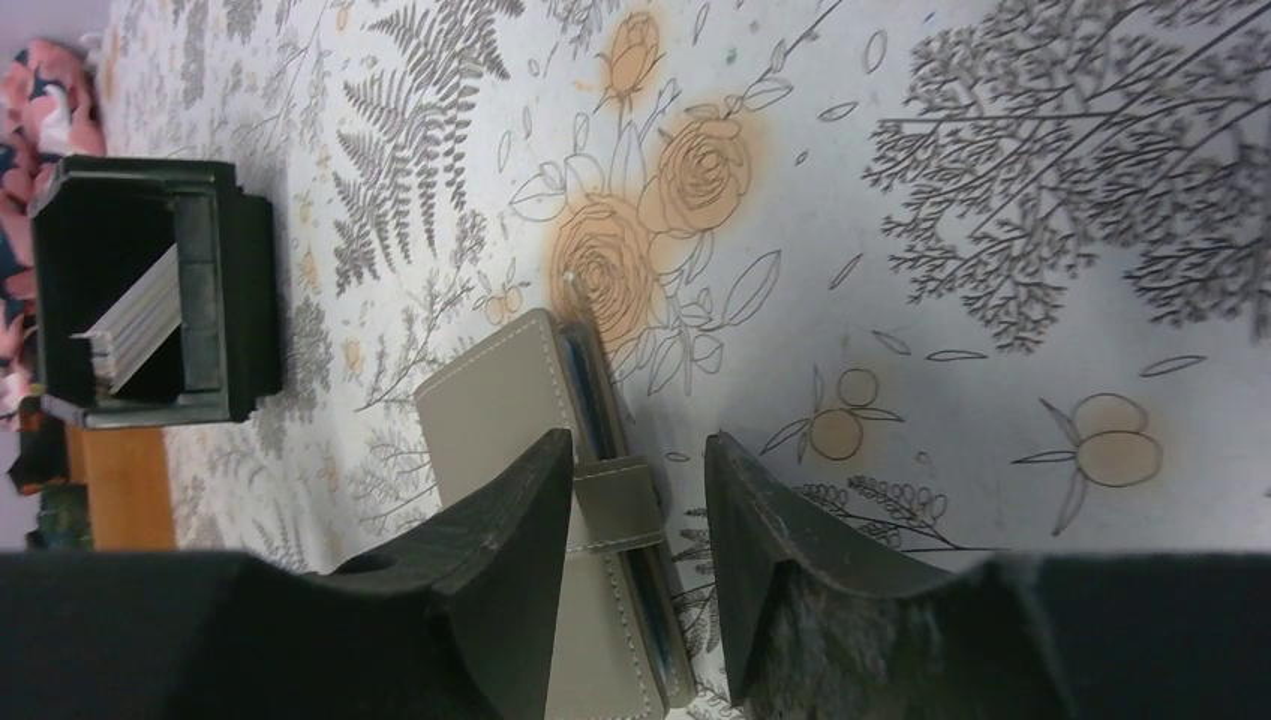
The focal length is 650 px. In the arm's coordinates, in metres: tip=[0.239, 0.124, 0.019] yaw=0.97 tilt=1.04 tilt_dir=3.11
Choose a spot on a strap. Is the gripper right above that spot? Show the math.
Strap: at (615, 525)
Where the gripper would land: (681, 438)
Error right in the picture ≈ -0.007 m
Error up in the picture ≈ -0.020 m
Picture right, in the arm's axes = (cos(yaw), sin(yaw)) = (cos(0.97), sin(0.97)) = (0.565, 0.825)
Picture up, in the arm's axes = (-sin(yaw), cos(yaw)) = (-0.825, 0.565)
Move = error right × picture right + error up × picture up = -0.007 × (0.565, 0.825) + (-0.020) × (-0.825, 0.565) = (0.013, -0.017) m
Target = tip + move = (0.239, 0.124) + (0.013, -0.017) = (0.252, 0.107) m
Length of the move = √(0.013² + (-0.017)²) = 0.021 m
Lined up (within 0.02 m)? 0.021 ≥ 0.02, so no
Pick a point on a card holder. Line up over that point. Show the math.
Card holder: at (522, 386)
Where the gripper would land: (681, 438)
Error right in the picture ≈ -0.040 m
Error up in the picture ≈ 0.011 m
Picture right, in the arm's axes = (cos(yaw), sin(yaw)) = (cos(0.97), sin(0.97)) = (0.565, 0.825)
Picture up, in the arm's axes = (-sin(yaw), cos(yaw)) = (-0.825, 0.565)
Move = error right × picture right + error up × picture up = -0.040 × (0.565, 0.825) + 0.011 × (-0.825, 0.565) = (-0.032, -0.027) m
Target = tip + move = (0.239, 0.124) + (-0.032, -0.027) = (0.207, 0.097) m
Length of the move = √((-0.032)² + (-0.027)²) = 0.042 m
Lined up before the move (within 0.02 m)? 0.042 ≥ 0.02, so no
